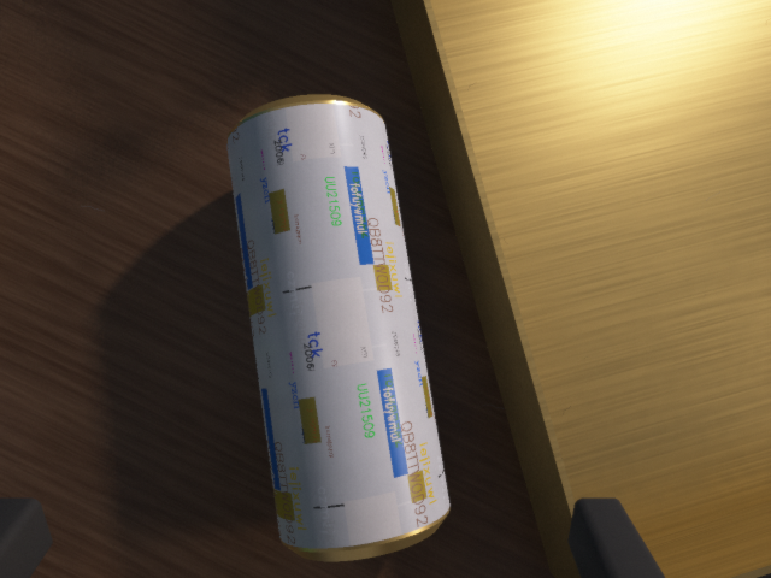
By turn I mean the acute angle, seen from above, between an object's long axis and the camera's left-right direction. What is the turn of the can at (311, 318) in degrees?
81 deg.
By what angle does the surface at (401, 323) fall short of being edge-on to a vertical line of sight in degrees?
42 deg.
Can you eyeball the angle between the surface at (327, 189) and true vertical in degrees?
83 deg.
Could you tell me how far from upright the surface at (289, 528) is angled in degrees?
35 deg.
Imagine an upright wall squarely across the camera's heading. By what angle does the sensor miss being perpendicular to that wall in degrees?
8 deg.
